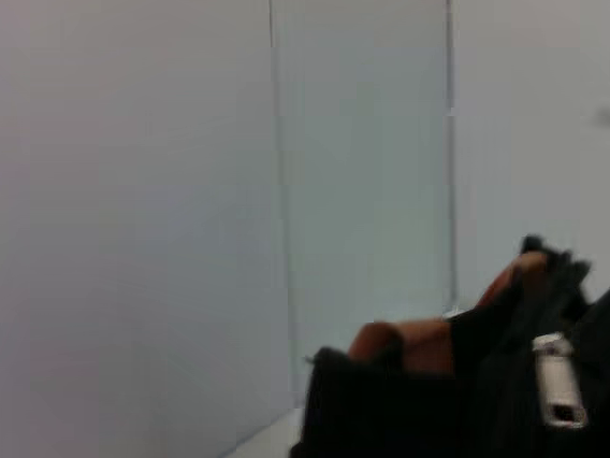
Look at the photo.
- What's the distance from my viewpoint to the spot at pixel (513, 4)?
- Maybe 85 centimeters.
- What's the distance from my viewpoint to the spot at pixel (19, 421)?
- Maybe 43 centimeters.
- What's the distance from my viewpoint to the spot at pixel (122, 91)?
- Maybe 48 centimeters.
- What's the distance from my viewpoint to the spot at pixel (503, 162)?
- Maybe 90 centimeters.
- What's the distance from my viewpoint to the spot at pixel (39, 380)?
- Maybe 44 centimeters.
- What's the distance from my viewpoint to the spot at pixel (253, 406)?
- Maybe 61 centimeters.
